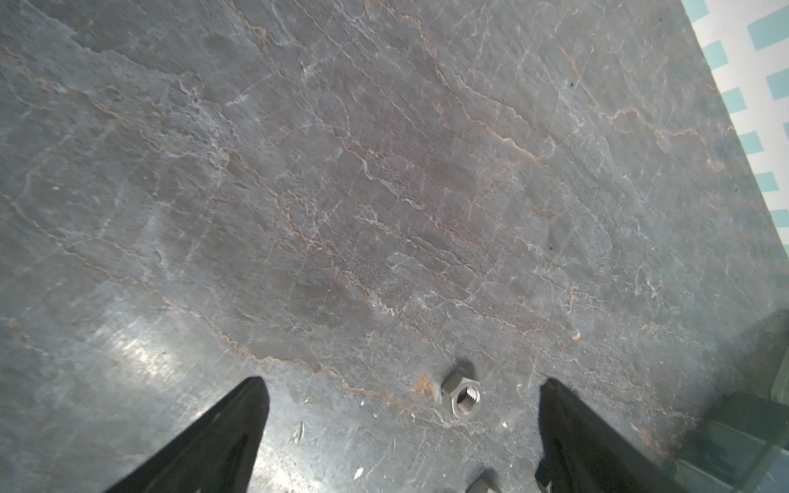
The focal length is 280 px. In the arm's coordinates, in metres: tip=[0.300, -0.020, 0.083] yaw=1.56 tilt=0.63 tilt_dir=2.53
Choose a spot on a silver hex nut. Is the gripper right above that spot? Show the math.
Silver hex nut: pixel (463, 397)
Going straight down, the gripper lands at: (351, 335)
Offset right in the picture ~ 0.074 m
Offset up in the picture ~ -0.044 m
Picture right, in the arm's axes = (cos(yaw), sin(yaw)) = (cos(1.56), sin(1.56)) = (0.011, 1.000)
Picture up, in the arm's axes = (-sin(yaw), cos(yaw)) = (-1.000, 0.011)
Move = offset right * picture right + offset up * picture up = 0.074 * (0.011, 1.000) + (-0.044) * (-1.000, 0.011) = (0.045, 0.074) m
Target = tip + move = (0.300, -0.020) + (0.045, 0.074) = (0.345, 0.054) m
Length of the move = sqrt(0.045**2 + 0.074**2) = 0.087 m
Lined up (within 0.02 m)? 0.087 >= 0.02, so no
